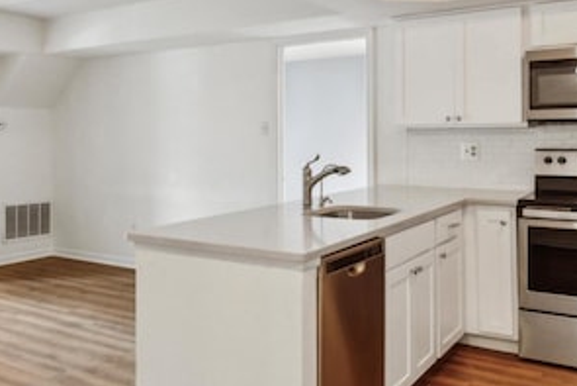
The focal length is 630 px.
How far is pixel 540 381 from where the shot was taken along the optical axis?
3738 millimetres

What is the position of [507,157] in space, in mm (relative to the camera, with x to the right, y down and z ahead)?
(1421, -254, 4486)

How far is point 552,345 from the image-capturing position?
3.94 meters

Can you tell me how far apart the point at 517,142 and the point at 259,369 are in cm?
281

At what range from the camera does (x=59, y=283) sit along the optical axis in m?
5.58

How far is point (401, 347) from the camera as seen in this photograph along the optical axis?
10.4 feet

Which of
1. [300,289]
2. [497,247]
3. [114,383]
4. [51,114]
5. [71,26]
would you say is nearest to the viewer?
[300,289]

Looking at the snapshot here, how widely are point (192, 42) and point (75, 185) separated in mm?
2328

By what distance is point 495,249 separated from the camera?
13.5 ft

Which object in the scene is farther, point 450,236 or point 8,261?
point 8,261

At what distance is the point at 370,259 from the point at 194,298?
0.76 m

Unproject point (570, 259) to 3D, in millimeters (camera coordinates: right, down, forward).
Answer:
(1524, 348, 3858)

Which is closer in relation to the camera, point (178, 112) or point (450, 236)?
point (450, 236)

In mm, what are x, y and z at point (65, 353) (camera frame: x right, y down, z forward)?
(-1377, 986, 3793)

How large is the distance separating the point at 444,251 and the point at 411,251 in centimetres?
62

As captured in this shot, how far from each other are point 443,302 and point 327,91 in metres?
3.62

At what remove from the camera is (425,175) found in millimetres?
4737

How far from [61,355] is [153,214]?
2.61m

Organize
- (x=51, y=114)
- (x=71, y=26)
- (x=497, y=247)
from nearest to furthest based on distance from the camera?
(x=497, y=247), (x=71, y=26), (x=51, y=114)

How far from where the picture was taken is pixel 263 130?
5.59m

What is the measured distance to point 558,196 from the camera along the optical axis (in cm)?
415

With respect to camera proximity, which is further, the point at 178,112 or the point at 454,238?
the point at 178,112

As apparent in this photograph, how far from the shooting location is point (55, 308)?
4.74 m
